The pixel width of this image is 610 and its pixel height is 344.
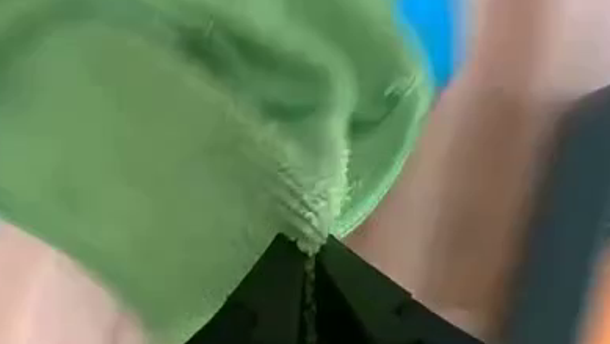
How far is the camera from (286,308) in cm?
7.2

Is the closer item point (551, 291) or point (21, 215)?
point (21, 215)

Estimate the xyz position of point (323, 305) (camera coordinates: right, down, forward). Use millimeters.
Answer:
(3, 23, 87)

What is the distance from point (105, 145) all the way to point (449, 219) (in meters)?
0.185

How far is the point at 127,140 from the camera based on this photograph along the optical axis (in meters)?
0.171

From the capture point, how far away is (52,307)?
0.730ft

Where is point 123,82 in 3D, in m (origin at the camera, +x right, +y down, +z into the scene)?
(-0.064, -0.031, 0.173)

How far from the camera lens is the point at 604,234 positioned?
0.274m

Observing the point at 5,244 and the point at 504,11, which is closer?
the point at 5,244

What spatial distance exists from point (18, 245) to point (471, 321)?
9.07 inches

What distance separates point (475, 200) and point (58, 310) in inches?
8.64

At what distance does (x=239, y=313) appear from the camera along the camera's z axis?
0.228 feet

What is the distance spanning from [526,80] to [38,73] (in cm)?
25.5

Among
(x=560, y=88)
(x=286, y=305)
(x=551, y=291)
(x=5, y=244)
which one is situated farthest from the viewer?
(x=560, y=88)

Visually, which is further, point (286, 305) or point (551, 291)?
point (551, 291)

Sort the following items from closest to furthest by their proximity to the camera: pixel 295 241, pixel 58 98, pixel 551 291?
1. pixel 295 241
2. pixel 58 98
3. pixel 551 291

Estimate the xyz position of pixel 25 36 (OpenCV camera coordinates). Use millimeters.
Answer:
(-108, -52, 188)

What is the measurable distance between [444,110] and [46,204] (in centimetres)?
20.6

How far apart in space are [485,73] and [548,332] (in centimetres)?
13.9

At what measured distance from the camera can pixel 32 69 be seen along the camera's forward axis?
0.602ft

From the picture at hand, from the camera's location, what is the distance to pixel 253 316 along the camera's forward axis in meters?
0.069

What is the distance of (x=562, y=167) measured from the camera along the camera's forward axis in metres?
0.299

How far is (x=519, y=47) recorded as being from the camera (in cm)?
30.1
